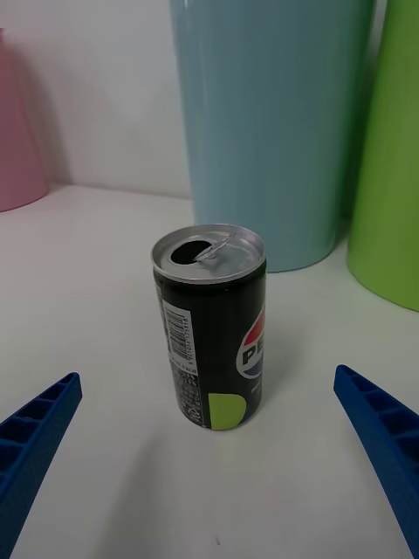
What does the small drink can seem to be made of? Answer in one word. Metal
Compute the depth of the can at [213, 327] in camera coordinates. A rough figure will do. Spell it out. Fifteen centimetres
For the surface at [118, 280] and the surface at [27, 335], whose distance to the camera is larger? The surface at [118, 280]
How distant is the surface at [202, 307] from the surface at [16, 60]? A rough figure will do. Spell it out. Fifty-six centimetres
For this image, determine the depth of the surface at [397, 41]. A rough figure will do. Spell it out. Twenty-one centimetres
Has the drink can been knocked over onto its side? No, it's upright.
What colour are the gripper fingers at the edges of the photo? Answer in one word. Blue
